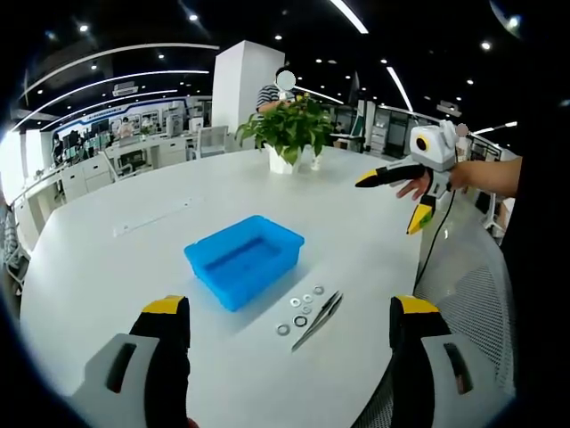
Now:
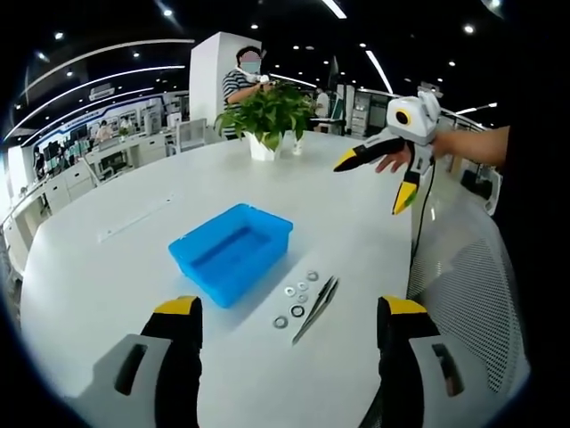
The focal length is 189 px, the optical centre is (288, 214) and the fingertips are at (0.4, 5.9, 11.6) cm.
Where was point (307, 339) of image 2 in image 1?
[307, 347]
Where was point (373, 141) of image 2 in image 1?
[395, 165]
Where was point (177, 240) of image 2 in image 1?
[193, 244]
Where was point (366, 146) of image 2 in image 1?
[388, 168]
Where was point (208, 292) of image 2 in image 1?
[218, 295]
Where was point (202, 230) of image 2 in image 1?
[218, 237]
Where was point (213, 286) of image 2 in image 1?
[223, 290]
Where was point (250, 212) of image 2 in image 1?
[265, 224]
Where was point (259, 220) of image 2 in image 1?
[273, 232]
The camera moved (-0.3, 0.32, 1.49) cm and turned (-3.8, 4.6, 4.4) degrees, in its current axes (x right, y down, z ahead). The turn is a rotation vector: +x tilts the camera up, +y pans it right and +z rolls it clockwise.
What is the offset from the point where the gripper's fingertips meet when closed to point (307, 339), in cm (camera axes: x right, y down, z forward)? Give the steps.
Match in image 1: (307, 347)
Lens distortion: too large to triangulate
Depth ≈ 18.8 cm
Right of the camera ≈ 2.2 cm
Down from the camera ≈ 14.8 cm
From the fingertips = (right, down, depth) - fingertips = (2.2, 14.8, 18.8) - (0.4, 5.9, 11.6) = (1.8, 8.9, 7.2) cm
Between the fingers? no
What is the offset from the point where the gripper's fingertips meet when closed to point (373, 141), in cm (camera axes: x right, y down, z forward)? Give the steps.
Match in image 1: (395, 165)
Lens distortion: too large to triangulate
Depth ≈ 26.5 cm
Right of the camera ≈ 13.7 cm
Down from the camera ≈ -11.8 cm
From the fingertips = (right, down, depth) - fingertips = (13.7, -11.8, 26.5) - (0.4, 5.9, 11.6) = (13.3, -17.7, 14.9) cm
Between the fingers? no
